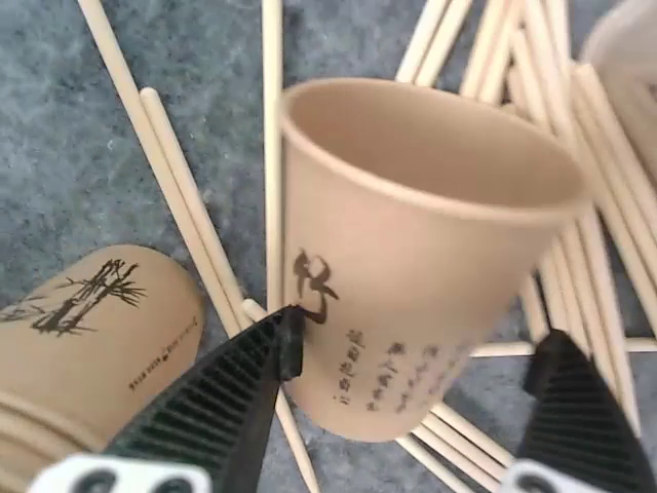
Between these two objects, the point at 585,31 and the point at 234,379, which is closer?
the point at 234,379

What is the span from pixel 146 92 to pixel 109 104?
15 mm

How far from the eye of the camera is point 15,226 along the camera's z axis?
0.551ft

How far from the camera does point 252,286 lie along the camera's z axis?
0.178 m

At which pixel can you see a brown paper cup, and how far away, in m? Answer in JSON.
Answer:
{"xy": [411, 258], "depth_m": 0.095}

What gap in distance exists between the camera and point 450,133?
0.141 meters

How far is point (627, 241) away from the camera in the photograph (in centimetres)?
16.6

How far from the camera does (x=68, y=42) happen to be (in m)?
0.143

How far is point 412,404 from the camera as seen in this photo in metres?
0.131

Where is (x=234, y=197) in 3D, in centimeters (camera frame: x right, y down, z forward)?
(-3.7, -1.7, 16.3)

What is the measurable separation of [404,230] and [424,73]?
0.242 ft

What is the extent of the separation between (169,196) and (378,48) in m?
0.084

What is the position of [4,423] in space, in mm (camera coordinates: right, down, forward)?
(-67, 35, 92)

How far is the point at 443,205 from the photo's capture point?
8.6 centimetres

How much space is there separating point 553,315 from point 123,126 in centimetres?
16.7

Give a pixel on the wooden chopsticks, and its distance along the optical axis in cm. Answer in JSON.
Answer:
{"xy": [273, 154], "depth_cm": 15.4}

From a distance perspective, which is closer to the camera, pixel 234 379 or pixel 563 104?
pixel 234 379

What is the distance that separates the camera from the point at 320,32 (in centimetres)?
14.2
